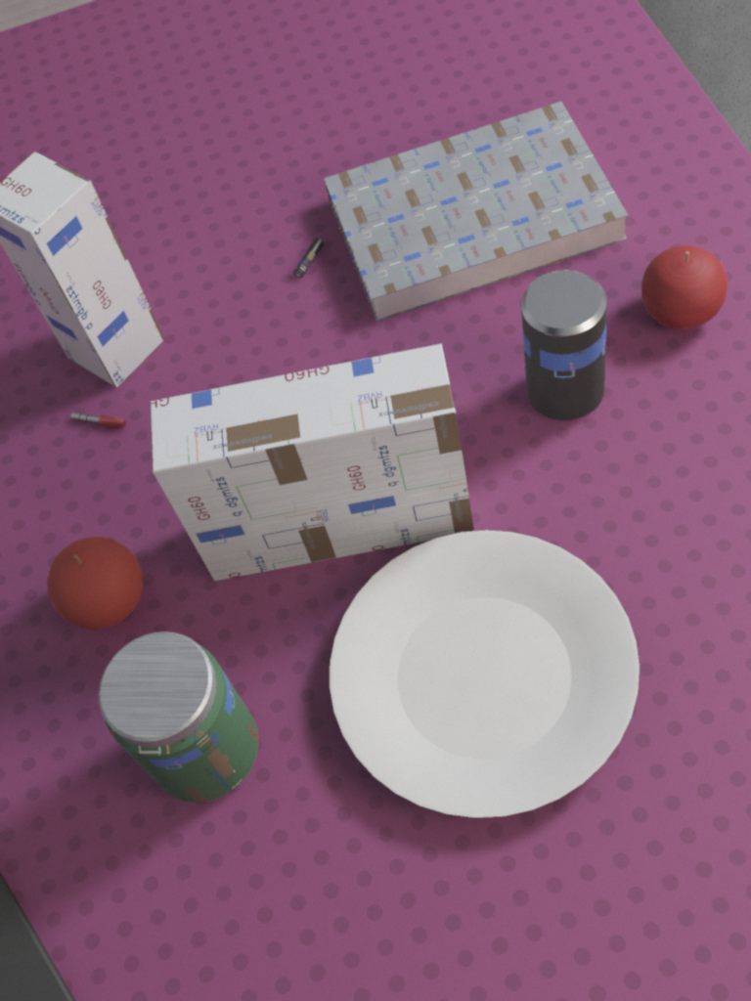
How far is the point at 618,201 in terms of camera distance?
1.10m

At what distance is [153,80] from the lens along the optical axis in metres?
1.34

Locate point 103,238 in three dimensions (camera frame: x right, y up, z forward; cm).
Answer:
(-22.8, 22.0, 100.7)

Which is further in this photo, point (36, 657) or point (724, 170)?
point (724, 170)

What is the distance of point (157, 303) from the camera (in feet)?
3.81

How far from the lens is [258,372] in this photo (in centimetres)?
109.8

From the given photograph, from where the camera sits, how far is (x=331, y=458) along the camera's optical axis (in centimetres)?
86.3

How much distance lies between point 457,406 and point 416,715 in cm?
28.6

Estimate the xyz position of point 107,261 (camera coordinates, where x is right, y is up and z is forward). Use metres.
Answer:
(-0.229, 0.204, 1.024)

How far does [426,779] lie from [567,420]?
1.094 ft

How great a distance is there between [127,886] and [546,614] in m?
0.37

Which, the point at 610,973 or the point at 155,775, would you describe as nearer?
the point at 610,973

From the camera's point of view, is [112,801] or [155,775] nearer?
[155,775]

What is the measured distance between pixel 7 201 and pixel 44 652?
1.198 feet

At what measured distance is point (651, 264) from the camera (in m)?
1.02

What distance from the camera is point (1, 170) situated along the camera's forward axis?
1.30 metres

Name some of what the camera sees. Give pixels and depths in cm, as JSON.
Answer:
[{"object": "box", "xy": [315, 462], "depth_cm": 86.5}, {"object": "plug", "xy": [100, 419], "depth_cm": 108.5}]

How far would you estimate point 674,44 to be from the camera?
2465mm
